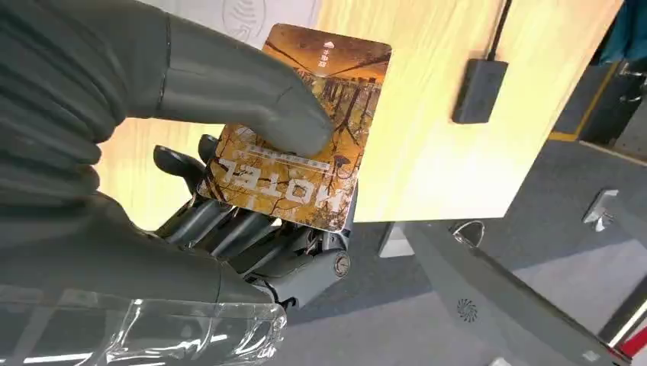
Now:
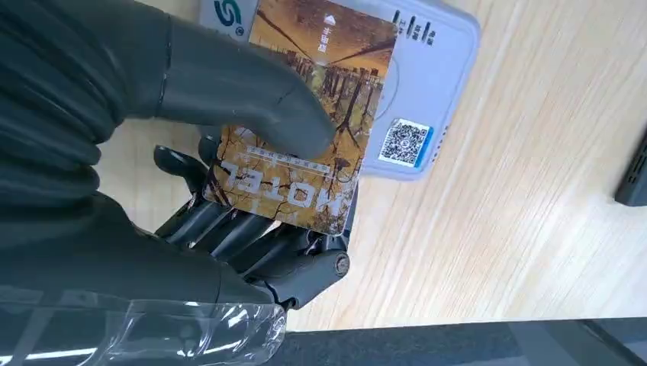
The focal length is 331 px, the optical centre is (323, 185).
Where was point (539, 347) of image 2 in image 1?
[441, 276]
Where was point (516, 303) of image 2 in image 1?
[390, 205]
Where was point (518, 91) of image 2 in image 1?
[368, 27]
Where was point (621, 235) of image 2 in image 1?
[461, 149]
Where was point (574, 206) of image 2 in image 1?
[423, 124]
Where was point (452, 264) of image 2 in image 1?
hidden
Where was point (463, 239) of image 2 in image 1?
hidden
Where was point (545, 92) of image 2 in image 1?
[389, 30]
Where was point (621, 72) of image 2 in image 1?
[442, 18]
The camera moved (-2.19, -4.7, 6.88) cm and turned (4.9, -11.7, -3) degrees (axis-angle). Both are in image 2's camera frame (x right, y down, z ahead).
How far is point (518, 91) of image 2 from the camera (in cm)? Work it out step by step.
In image 1: (368, 27)
Lens distortion: small
Without the rotation = (368, 27) rotated by (-4.9, 11.7, 3) degrees = (445, 58)
Parallax in x = 445 - 518 = -73 px
Pixels from centre = 445 - 323 = 122 px
Depth = (focal length × move right - pixels from centre × move ahead) / parallax = (331 × (-2.19) - 122 × 6.88) / (-73) = (-724.89 - 839.36) / (-73) = -1564.25 / (-73) = 21.4 cm
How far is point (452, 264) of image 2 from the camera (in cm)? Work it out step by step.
In image 1: hidden, so can't triangulate
Estimated depth ≈ 25.6 cm
